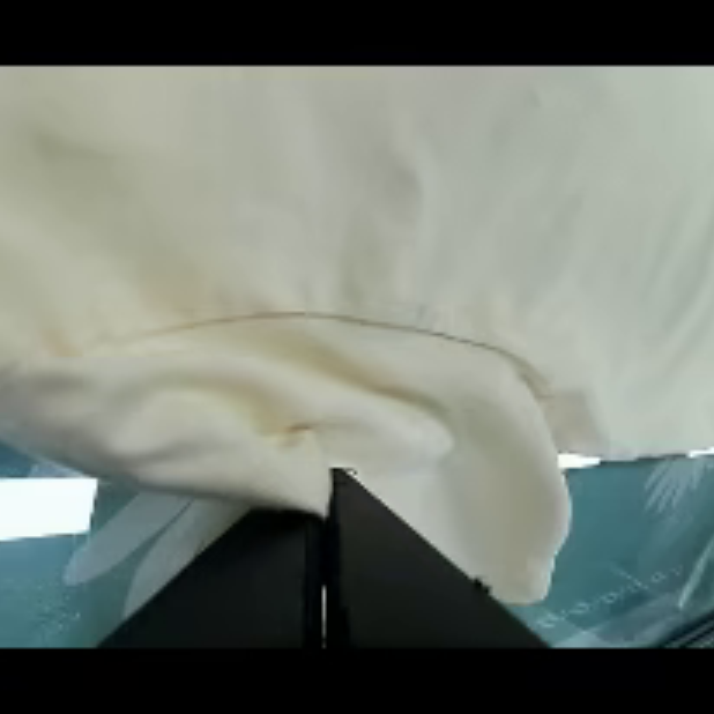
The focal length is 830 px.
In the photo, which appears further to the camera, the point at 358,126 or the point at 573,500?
the point at 573,500

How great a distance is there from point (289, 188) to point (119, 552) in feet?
0.291

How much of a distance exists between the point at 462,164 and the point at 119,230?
9.6 cm

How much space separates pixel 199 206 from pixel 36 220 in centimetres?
3.3

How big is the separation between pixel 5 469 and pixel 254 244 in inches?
2.64

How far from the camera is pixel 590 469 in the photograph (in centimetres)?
35.7

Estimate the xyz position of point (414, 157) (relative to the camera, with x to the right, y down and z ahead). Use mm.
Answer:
(14, -48, 200)

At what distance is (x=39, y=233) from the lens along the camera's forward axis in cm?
14.4

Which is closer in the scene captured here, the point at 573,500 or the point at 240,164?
the point at 240,164

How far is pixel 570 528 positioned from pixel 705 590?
0.935 feet

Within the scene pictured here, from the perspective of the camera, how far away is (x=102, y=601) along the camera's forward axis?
0.610ft

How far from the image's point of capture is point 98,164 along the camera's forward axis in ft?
0.486

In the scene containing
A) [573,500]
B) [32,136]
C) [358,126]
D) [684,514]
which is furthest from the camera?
[684,514]

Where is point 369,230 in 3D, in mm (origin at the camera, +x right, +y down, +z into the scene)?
(3, -30, 198)

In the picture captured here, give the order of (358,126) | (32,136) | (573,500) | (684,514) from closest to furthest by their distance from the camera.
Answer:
(32,136)
(358,126)
(573,500)
(684,514)

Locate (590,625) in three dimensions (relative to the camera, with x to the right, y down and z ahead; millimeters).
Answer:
(125, 144, 447)

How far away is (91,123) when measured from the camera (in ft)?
0.472

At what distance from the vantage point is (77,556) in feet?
0.578

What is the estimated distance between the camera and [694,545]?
1.722 feet

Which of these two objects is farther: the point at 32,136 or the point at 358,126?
the point at 358,126

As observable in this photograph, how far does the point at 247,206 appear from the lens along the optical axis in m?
0.173

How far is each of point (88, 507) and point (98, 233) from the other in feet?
0.191

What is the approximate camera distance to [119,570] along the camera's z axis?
186 mm
